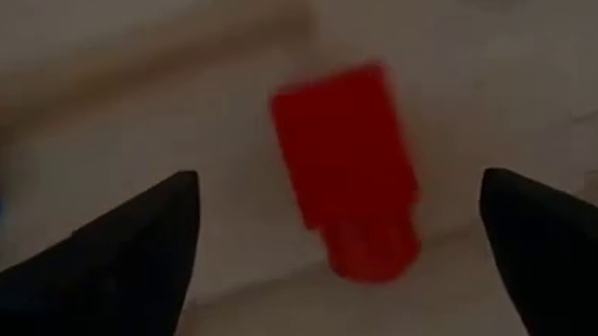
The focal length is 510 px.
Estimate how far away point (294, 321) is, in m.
0.165
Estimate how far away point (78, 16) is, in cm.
16.6
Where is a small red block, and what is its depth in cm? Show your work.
Position in the image: (342, 174)
Opposite edges: (323, 77), (382, 281)
Size in pixels = √((382 - 323)² + (281 - 77)²) = 212 px
Physical size ≈ 5.8 cm
Distance = focal length · physical size / size in pixels = 510 · 5.8 / 212 = 14.0 cm
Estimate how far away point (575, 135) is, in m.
0.159
